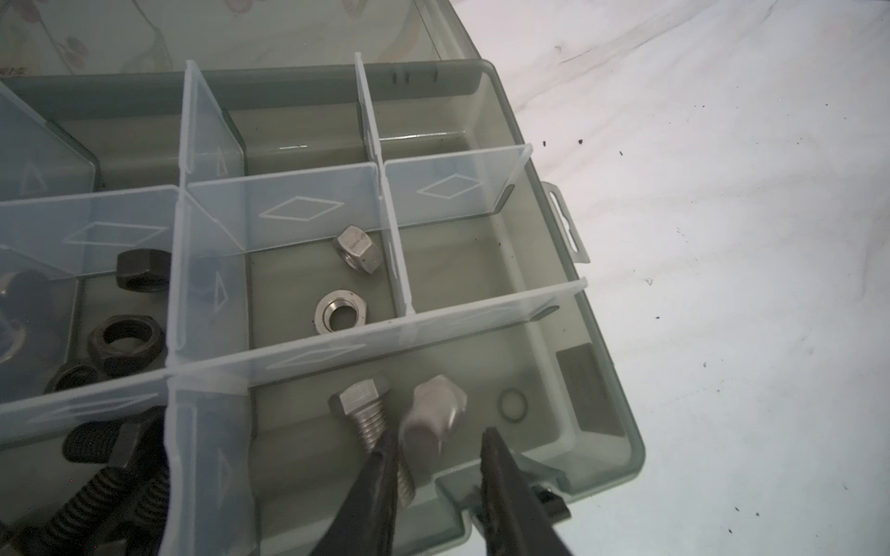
the box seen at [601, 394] lateral offset relative to the gripper: 2.7 inches right.
fingertip plane to the box: 1.2 inches.
TCP to the silver screw along tool axis: 0.8 inches.
